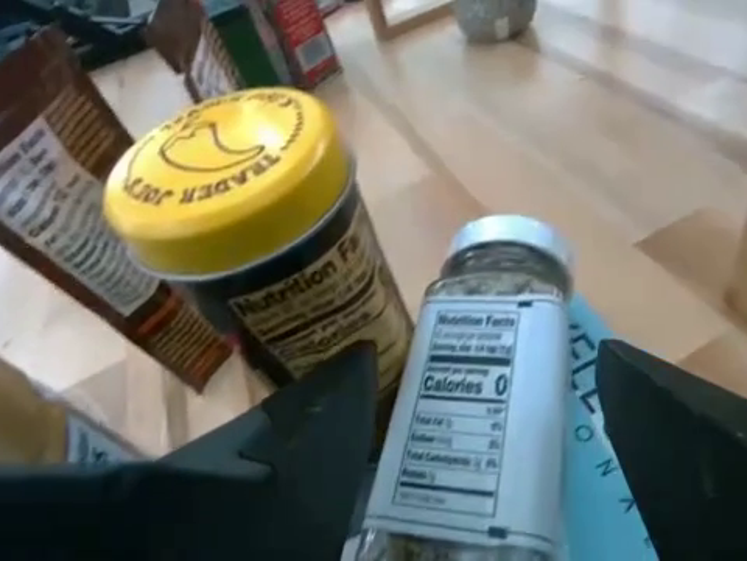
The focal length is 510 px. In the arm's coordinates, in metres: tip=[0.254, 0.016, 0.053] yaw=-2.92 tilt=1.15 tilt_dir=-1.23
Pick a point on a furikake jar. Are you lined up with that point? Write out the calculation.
Furikake jar: at (480, 388)
Going straight down, the gripper lands at: (509, 405)
Error right in the image ~ -0.007 m
Error up in the image ~ 0.006 m
Image right, in the arm's axes = (cos(yaw), sin(yaw)) = (cos(-2.92), sin(-2.92)) = (-0.976, -0.220)
Image up, in the arm's axes = (-sin(yaw), cos(yaw)) = (0.220, -0.976)
Move = error right * image right + error up * image up = -0.007 * (-0.976, -0.220) + 0.006 * (0.220, -0.976) = (0.008, -0.004) m
Goal = tip + move = (0.254, 0.016) + (0.008, -0.004) = (0.262, 0.012) m
Distance to move = sqrt(0.008**2 + (-0.004)**2) = 0.009 m
Lined up (within 0.02 m)? 0.009 < 0.02, so yes
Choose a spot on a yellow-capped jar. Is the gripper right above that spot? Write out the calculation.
Yellow-capped jar: at (246, 218)
Going straight down, the gripper lands at: (509, 405)
Error right in the image ~ -0.035 m
Error up in the image ~ 0.006 m
Image right, in the arm's axes = (cos(yaw), sin(yaw)) = (cos(-2.92), sin(-2.92)) = (-0.976, -0.220)
Image up, in the arm's axes = (-sin(yaw), cos(yaw)) = (0.220, -0.976)
Move = error right * image right + error up * image up = -0.035 * (-0.976, -0.220) + 0.006 * (0.220, -0.976) = (0.035, 0.002) m
Goal = tip + move = (0.254, 0.016) + (0.035, 0.002) = (0.289, 0.018) m
Distance to move = sqrt(0.035**2 + 0.002**2) = 0.035 m
Lined up (within 0.02 m)? 0.035 >= 0.02, so no
